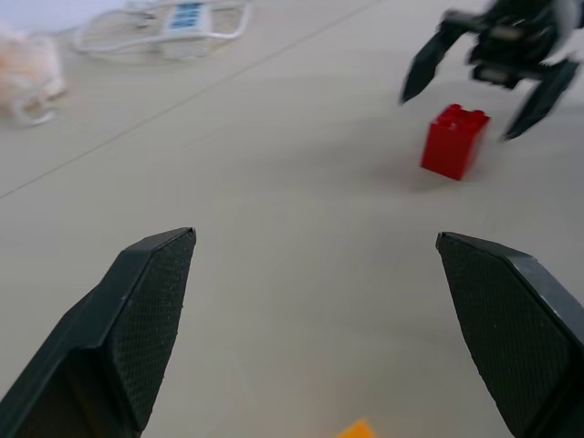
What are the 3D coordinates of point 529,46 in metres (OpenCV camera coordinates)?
(0.172, -0.126, 0.256)

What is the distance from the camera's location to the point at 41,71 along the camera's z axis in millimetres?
392

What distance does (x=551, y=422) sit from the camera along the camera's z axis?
6.0 centimetres

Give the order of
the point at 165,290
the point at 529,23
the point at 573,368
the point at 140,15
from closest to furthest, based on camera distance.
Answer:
the point at 573,368 → the point at 165,290 → the point at 529,23 → the point at 140,15

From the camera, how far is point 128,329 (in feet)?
0.201

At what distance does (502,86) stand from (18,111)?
0.531 metres

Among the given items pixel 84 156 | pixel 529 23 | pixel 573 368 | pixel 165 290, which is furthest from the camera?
pixel 84 156

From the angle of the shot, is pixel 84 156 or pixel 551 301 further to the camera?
pixel 84 156

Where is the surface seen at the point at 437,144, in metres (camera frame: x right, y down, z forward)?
(0.107, -0.056, 0.263)

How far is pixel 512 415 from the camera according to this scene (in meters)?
0.068

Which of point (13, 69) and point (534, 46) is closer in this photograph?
point (534, 46)

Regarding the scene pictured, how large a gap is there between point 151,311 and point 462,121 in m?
0.254

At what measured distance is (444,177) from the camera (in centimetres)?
27.0

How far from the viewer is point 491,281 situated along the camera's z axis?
76 millimetres

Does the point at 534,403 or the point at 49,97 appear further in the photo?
the point at 49,97

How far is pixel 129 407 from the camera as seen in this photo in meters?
0.062

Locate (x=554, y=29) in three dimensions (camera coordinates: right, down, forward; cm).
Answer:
(18.4, -13.4, 24.8)

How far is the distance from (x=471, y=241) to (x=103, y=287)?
0.084m

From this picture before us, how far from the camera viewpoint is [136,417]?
64 millimetres

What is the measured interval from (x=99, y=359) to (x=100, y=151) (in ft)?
1.157

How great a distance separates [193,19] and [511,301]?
60.4 centimetres

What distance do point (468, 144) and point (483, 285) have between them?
20.0 cm

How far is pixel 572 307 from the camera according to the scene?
0.062m
